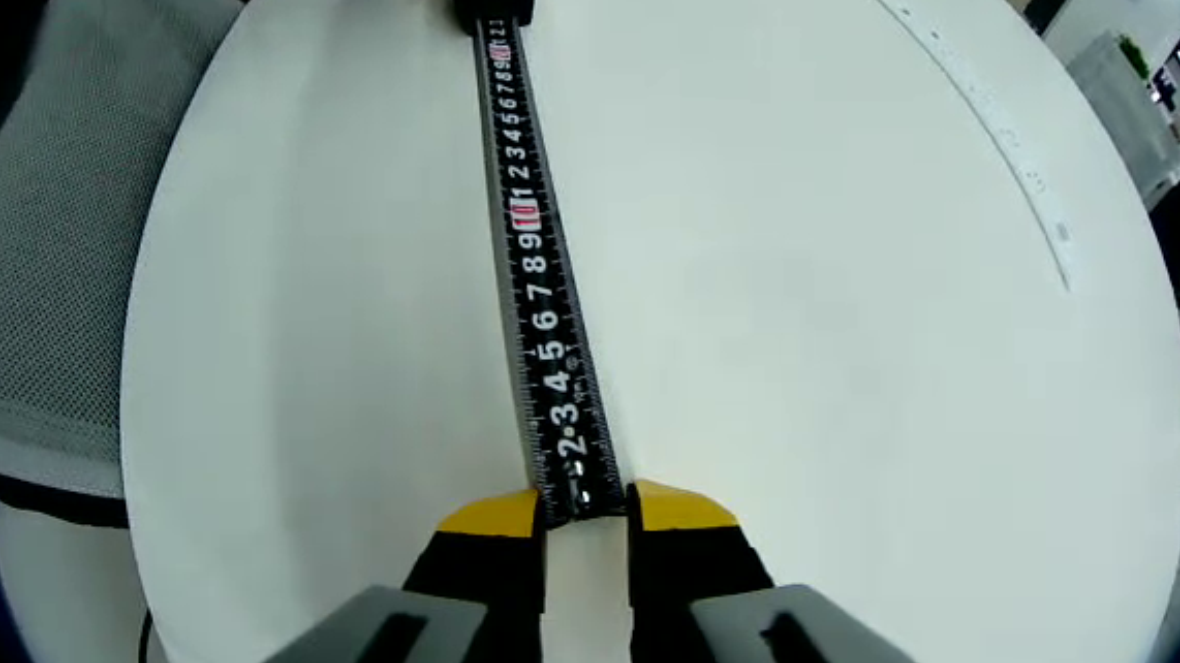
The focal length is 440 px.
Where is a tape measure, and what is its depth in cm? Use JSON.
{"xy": [563, 416], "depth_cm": 11.8}
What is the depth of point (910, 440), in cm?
13.1
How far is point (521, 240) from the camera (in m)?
0.14
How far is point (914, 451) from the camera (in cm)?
13.0
